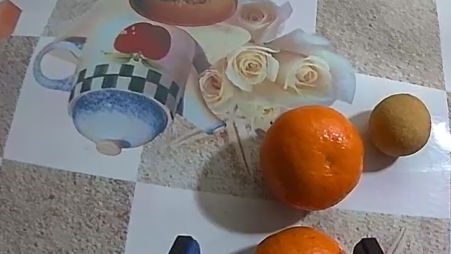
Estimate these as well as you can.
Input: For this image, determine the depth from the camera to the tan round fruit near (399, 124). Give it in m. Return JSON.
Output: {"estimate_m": 0.141}
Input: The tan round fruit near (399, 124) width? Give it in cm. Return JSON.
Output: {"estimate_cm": 2.6}
